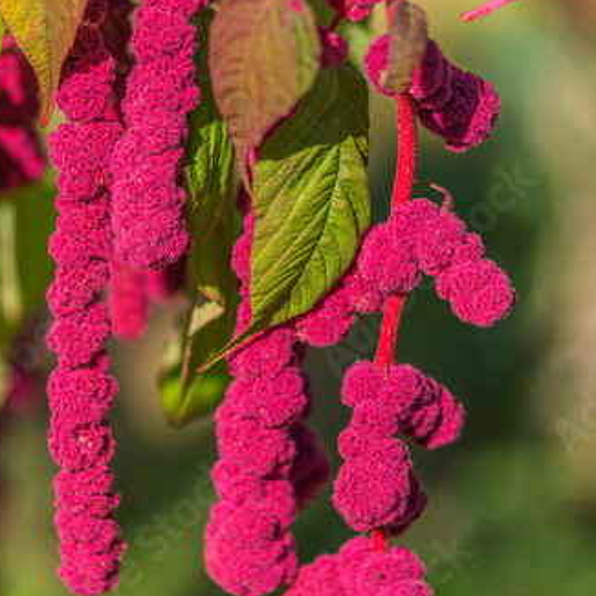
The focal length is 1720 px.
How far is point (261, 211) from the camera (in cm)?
51.6
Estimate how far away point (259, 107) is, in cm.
47.1
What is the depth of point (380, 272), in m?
0.512
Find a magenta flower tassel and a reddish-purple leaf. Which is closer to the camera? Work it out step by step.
Magenta flower tassel: pixel (81, 318), depth ≈ 52.9 cm
Reddish-purple leaf: pixel (263, 52), depth ≈ 47.1 cm
Compare the depths: 47.1 < 52.9
Closer: reddish-purple leaf
